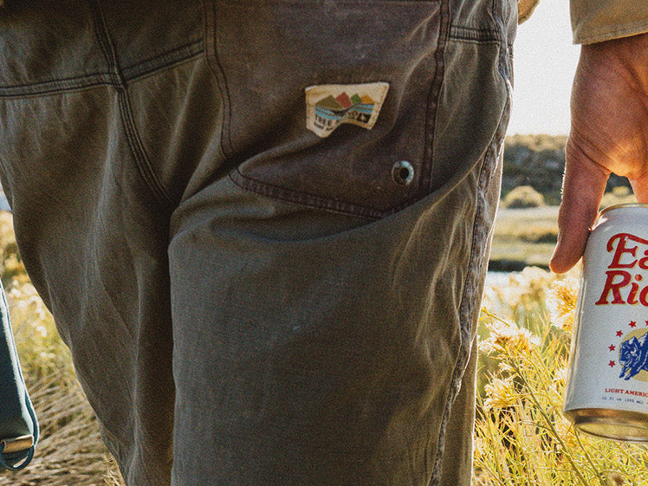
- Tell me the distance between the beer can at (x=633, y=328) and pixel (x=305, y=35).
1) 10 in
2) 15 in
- 1
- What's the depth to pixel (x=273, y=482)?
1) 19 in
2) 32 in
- 1
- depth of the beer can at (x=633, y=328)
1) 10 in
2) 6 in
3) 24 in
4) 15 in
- 3
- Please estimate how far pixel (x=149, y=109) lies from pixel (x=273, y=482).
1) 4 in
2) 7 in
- 2
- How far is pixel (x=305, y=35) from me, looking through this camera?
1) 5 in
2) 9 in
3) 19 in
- 3
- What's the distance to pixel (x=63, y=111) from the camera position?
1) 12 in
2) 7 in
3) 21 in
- 3
